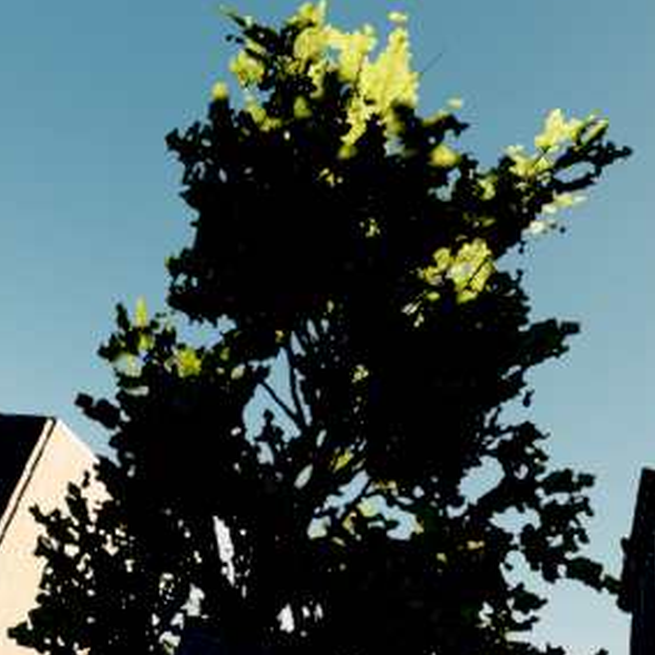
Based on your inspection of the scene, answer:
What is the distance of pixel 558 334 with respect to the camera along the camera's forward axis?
21.1 ft

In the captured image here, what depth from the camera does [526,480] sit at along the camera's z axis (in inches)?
253

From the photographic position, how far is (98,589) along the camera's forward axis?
220 inches

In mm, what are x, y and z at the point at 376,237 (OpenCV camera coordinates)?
(489, -976, 8651)

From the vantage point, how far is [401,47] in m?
8.31

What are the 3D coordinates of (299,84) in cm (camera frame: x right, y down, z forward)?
(-38, -272, 880)

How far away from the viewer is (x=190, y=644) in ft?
141

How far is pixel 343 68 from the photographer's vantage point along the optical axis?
834 cm

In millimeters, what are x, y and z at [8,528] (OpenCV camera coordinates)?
(-9219, 5794, 19844)

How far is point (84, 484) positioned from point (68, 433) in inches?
703

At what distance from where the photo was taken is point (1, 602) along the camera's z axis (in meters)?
19.5

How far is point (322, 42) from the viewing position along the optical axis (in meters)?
8.89

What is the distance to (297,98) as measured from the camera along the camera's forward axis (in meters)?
9.05
